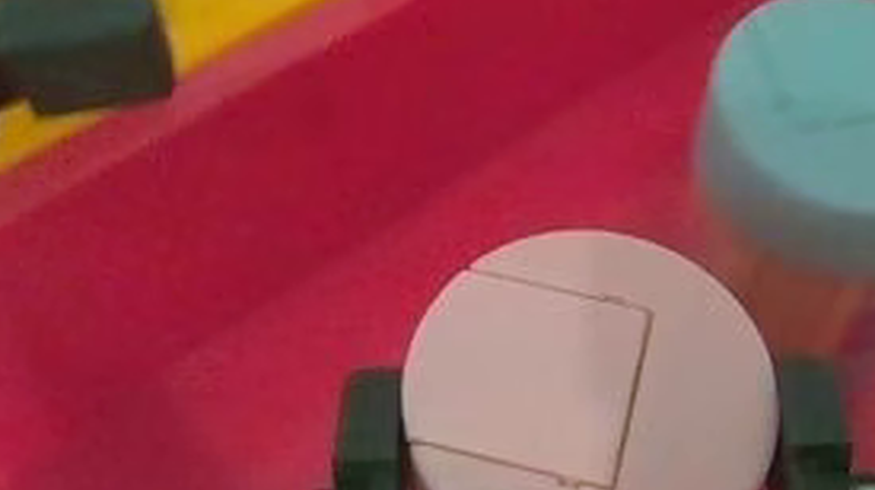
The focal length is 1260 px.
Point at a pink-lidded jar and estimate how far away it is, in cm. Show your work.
Pixel: (587, 383)
Edge pixels: (412, 464), (773, 436)
Span in the image = sqrt((773 - 412)^2 + (464 - 436)^2) = 362 px
Real span: about 4.2 cm
Distance from the camera = focal length * real span / span in the image = 1260 * 4.2 / 362 = 14.6 cm
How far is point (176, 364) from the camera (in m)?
0.256
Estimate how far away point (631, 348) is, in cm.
14.8
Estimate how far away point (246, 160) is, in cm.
23.1
